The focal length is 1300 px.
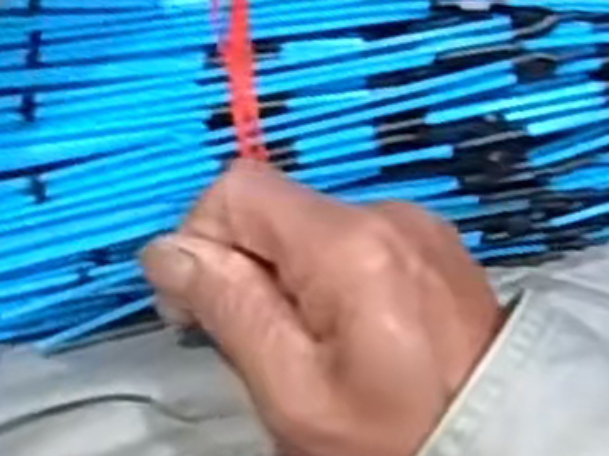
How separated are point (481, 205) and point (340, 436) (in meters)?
0.089

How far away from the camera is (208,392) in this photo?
14.24 inches

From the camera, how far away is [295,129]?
13.62 inches

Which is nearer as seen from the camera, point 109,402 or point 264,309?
point 264,309

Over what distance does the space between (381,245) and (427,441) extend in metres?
0.047

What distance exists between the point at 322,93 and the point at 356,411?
86 millimetres

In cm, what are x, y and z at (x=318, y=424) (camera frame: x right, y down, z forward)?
(0.4, 4.6, 31.5)

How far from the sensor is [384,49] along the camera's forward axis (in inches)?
13.54

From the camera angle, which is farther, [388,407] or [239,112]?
[239,112]

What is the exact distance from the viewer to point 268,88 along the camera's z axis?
0.344 meters

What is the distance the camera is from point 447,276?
319mm

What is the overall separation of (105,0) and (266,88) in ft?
0.191

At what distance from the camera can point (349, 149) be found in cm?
34.9

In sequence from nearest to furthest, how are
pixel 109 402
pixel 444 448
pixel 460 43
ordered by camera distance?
pixel 444 448 → pixel 460 43 → pixel 109 402

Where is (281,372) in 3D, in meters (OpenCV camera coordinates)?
(-0.005, 0.035, 0.321)

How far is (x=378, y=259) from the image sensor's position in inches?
12.22

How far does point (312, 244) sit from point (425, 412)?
0.157ft

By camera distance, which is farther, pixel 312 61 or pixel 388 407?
pixel 312 61

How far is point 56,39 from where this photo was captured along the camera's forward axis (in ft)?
1.175

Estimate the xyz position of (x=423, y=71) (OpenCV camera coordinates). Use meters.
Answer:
(0.031, -0.041, 0.340)

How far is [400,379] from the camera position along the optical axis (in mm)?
307

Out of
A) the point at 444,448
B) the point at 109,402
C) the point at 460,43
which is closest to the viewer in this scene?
the point at 444,448
